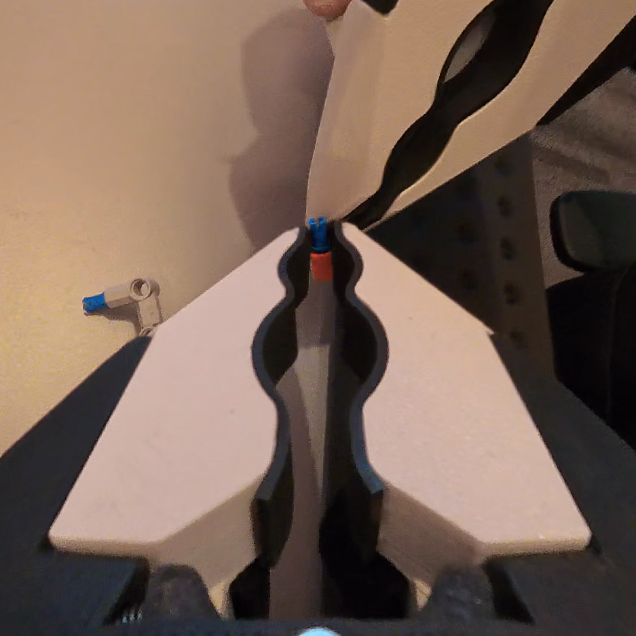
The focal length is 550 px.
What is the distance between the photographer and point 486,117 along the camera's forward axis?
0.441 ft

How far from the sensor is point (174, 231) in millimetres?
199

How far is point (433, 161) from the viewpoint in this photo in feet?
0.46

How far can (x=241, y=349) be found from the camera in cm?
9.2

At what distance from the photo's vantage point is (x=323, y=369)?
20.7 cm

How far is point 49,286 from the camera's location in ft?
0.58

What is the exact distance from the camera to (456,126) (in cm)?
13.4

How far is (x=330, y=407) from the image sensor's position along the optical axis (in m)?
0.20
